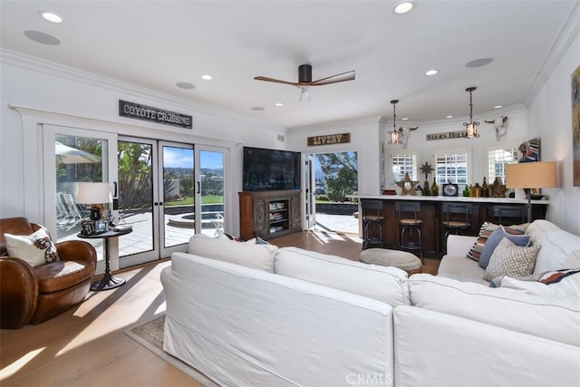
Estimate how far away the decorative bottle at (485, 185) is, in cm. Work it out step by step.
Edge pixels: (485, 177), (485, 197)
Real span ≈ 36.6 cm
Span in the image = 197 - 177 = 20 px
Focal length ≈ 280 px
Distance from the camera = focal length · real span / span in the image = 280 · 36.6 / 20 = 512.4 cm
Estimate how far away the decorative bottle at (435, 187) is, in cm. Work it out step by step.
Edge pixels: (433, 177), (435, 195)
Real span ≈ 39.1 cm
Span in the image = √((435 - 433)² + (195 - 177)²) = 18 px
Distance from the camera = focal length · real span / span in the image = 280 · 39.1 / 18 = 608.2 cm
